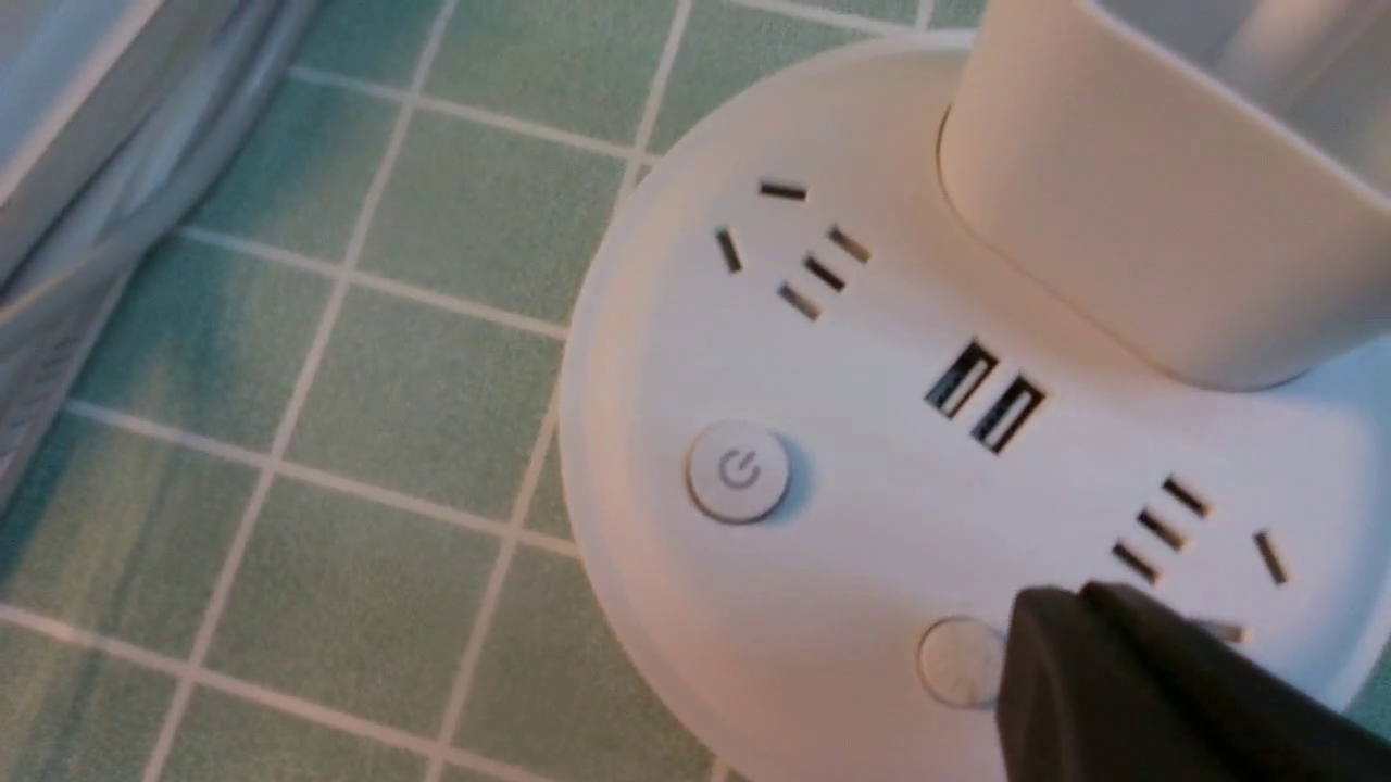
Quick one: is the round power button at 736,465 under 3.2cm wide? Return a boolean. true
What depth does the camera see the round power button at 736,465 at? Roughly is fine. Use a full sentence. The camera sees the round power button at 736,465 at a depth of 15cm.
